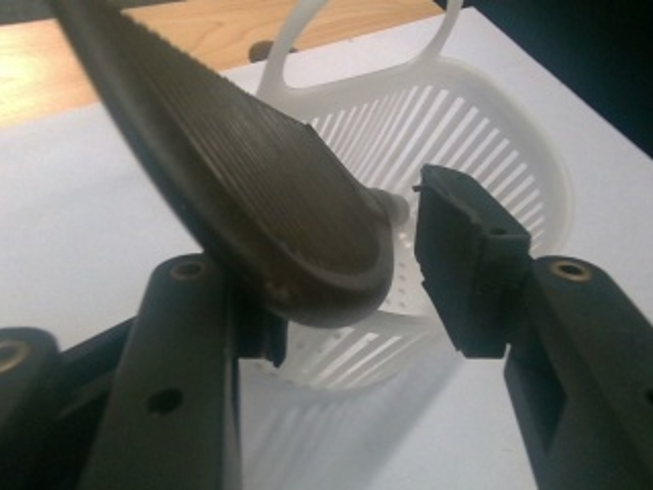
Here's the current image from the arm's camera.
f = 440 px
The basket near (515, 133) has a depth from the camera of 7.4 inches.
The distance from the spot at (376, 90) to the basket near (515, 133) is 2.5 inches.
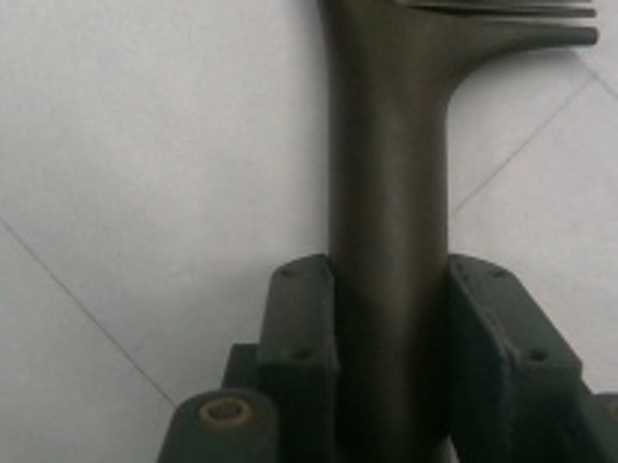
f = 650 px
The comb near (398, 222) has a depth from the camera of 3.4 inches.
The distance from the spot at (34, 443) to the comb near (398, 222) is 3.0 inches.
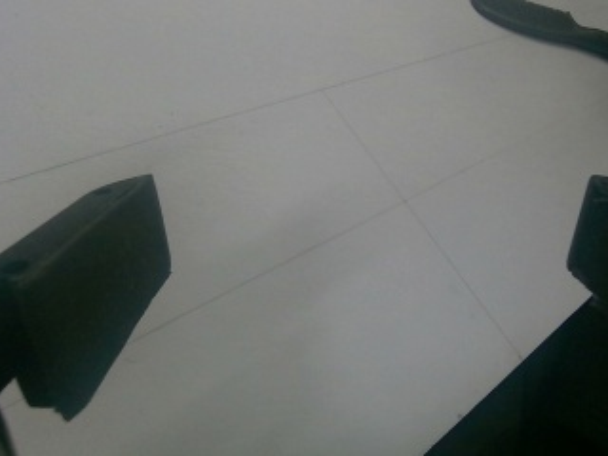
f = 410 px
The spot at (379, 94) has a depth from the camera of 10.9 inches.
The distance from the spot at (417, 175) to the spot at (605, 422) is 6.6 inches.
